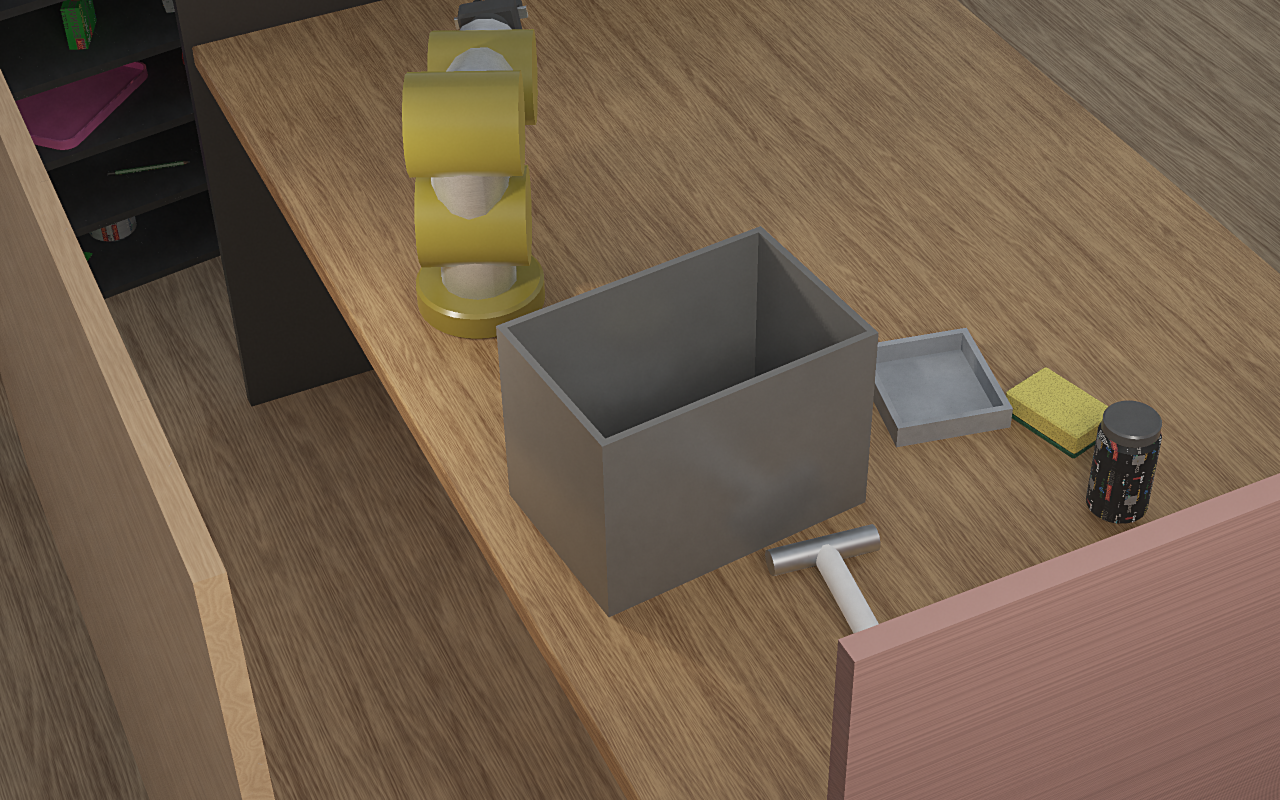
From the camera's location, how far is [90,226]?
328.4 centimetres

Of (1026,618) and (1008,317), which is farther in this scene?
(1008,317)

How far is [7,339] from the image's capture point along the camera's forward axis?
7.958 ft

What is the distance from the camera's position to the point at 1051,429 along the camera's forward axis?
2116 millimetres

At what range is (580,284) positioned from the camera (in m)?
2.346

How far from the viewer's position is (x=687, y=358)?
6.882 feet

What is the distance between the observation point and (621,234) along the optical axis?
241.7 centimetres

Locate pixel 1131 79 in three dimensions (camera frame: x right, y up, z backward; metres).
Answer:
(0.918, 0.599, -3.832)

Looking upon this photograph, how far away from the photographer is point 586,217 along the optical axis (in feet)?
8.019

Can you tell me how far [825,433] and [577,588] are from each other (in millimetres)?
282

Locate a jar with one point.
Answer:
[1124,462]

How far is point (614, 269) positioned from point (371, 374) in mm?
947

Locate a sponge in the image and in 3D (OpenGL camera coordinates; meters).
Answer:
(1057,411), at (0.432, -0.012, -2.121)

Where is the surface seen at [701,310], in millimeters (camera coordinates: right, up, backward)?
(62, 90, -2068)

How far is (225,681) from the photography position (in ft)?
4.043

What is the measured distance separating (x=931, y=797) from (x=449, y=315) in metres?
1.061

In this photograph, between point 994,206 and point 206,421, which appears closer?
point 994,206

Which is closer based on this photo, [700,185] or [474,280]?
[474,280]

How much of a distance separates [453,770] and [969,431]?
2.879 feet
